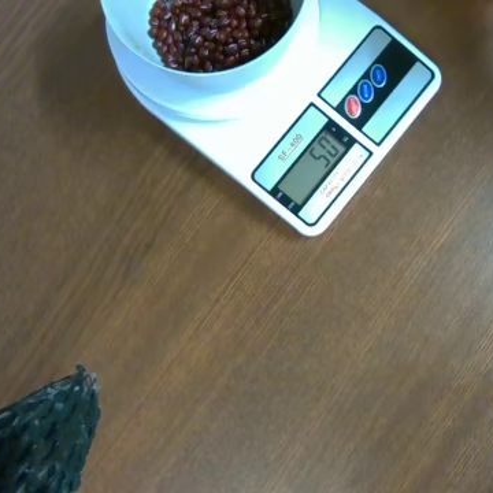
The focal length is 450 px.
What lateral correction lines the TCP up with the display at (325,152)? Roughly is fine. 1 centimetre to the right
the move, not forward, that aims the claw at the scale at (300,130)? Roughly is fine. 1 centimetre to the left / 1 centimetre up
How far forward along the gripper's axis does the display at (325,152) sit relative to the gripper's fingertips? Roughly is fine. around 23 centimetres
